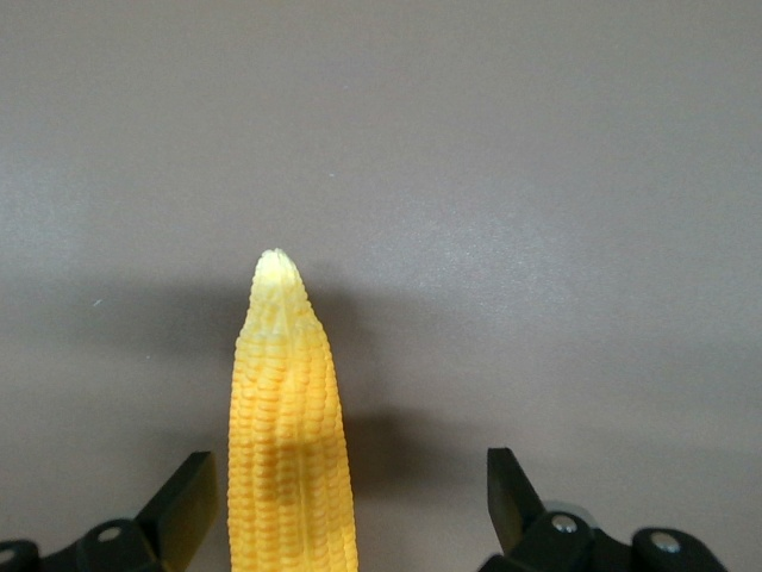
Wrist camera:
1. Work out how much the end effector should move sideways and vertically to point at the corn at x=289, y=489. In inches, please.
left: 0.9; down: 0.5
